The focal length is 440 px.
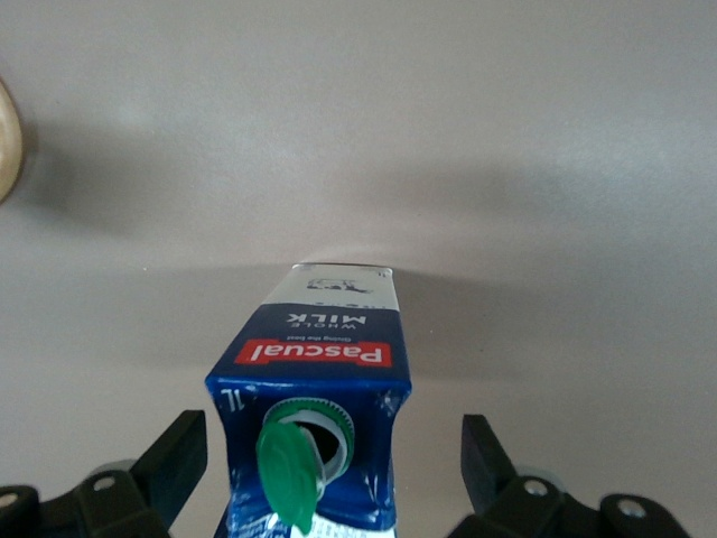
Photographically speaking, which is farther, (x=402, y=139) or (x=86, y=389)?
(x=86, y=389)

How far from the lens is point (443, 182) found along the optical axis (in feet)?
1.015

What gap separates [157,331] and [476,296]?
24.7 cm

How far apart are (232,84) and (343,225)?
123 millimetres

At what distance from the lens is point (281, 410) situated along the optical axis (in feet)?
0.450

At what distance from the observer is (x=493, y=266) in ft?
1.058

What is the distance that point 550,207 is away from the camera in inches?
12.31

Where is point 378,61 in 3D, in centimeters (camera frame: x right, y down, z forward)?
(1.1, -14.4, 29.2)

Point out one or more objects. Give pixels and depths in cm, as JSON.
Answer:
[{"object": "milk", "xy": [318, 391], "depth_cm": 14.0}]

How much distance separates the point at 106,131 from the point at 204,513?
1.046ft

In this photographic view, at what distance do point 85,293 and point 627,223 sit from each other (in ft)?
1.344

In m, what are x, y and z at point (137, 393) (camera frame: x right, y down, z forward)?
(-0.182, 0.097, 0.348)

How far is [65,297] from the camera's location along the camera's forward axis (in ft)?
1.087

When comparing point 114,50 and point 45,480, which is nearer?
point 114,50

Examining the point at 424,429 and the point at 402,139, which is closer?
the point at 402,139

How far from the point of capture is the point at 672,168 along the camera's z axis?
0.306 metres

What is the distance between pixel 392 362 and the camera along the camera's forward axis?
6.12 inches

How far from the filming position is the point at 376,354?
16.2 cm
